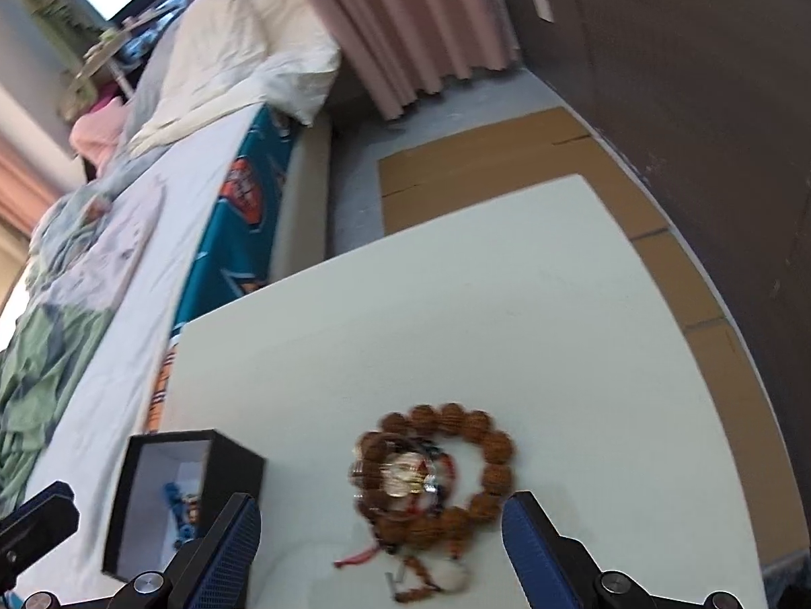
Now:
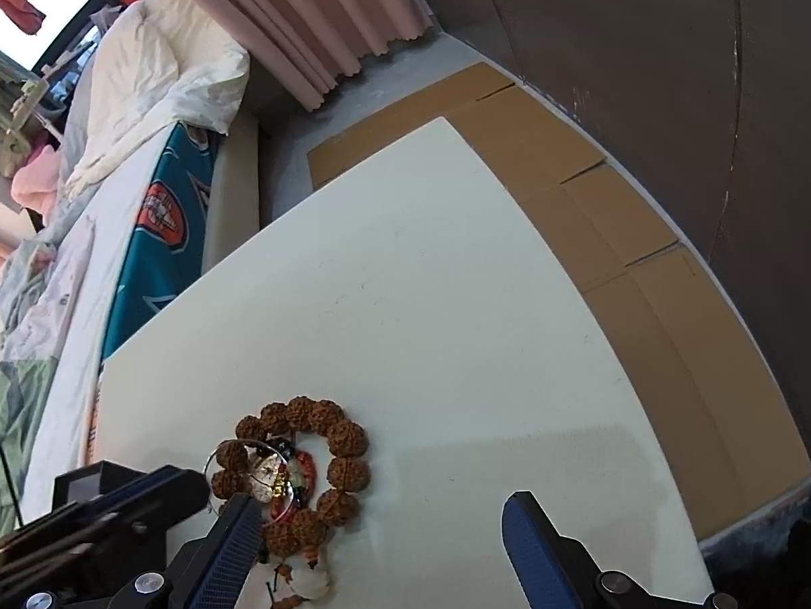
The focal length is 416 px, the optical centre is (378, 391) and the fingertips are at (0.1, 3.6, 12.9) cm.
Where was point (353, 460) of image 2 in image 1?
[505, 468]
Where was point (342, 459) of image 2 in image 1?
[496, 465]
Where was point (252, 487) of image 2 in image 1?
[385, 481]
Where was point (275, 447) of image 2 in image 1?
[419, 446]
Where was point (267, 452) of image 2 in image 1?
[407, 449]
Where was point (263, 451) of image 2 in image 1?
[403, 448]
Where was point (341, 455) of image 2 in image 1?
[495, 462]
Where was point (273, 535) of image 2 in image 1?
[418, 528]
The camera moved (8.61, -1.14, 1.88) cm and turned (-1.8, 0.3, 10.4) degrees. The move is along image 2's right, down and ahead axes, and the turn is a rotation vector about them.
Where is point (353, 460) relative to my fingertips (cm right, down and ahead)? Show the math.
In image 1: (505, 468)
Lens distortion: small
Without the rotation = (505, 468) rotated by (1.8, -0.3, -10.4) degrees = (513, 431)
Disparity in x = 513 - 353 = 160 px
Pixels from centre = 513 - 378 = 135 px
Depth = (focal length × move right - pixels from centre × move ahead) / disparity = (416 × 8.61 - 135 × 1.88) / 160 = (3581.76 - 253.8) / 160 = 3327.96 / 160 = 20.8 cm
Right of the camera = (x - centre x) × depth / focal length = (353 - 378) × 20.8 / 416 = -1.2 cm
Down from the camera = (y - centre y) × depth / focal length = (460 - 391) × 20.8 / 416 = 3.5 cm
From the fingertips = (right, down, depth) - fingertips = (-1.2, 3.5, 20.8) - (0.1, 3.6, 12.9) = (-1.3, -0.1, 7.9) cm
Would the fingertips close on that exact spot? no
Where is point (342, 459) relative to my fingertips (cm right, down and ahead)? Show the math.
In image 1: (496, 465)
Lens distortion: small
Without the rotation = (496, 465) rotated by (1.8, -0.3, -10.4) degrees = (503, 429)
Disparity in x = 503 - 342 = 161 px
Pixels from centre = 503 - 378 = 125 px
Depth = (focal length × move right - pixels from centre × move ahead) / disparity = (416 × 8.61 - 125 × 1.88) / 161 = (3581.76 - 235) / 161 = 3346.76 / 161 = 20.8 cm
Right of the camera = (x - centre x) × depth / focal length = (342 - 378) × 20.8 / 416 = -1.8 cm
Down from the camera = (y - centre y) × depth / focal length = (459 - 391) × 20.8 / 416 = 3.4 cm
From the fingertips = (right, down, depth) - fingertips = (-1.8, 3.4, 20.8) - (0.1, 3.6, 12.9) = (-1.9, -0.2, 7.9) cm
Would the fingertips close on that exact spot? no
